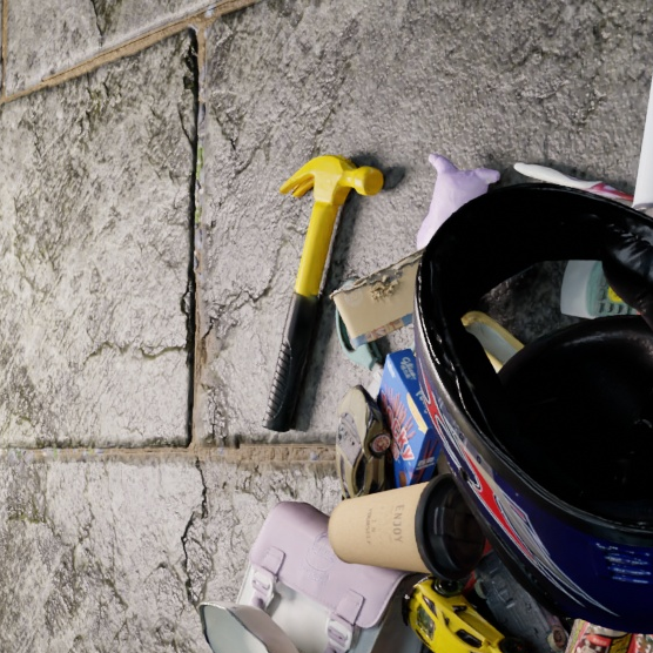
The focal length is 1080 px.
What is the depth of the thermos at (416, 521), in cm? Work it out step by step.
Edges: (327, 529), (482, 530)
Actual size across the view ≈ 13.8 cm
Size in the image = √((482 − 327)² + (530 − 529)²) = 155 px
Depth = focal length × actual size / size in the image = 1080 × 13.8 / 155 = 96.2 cm
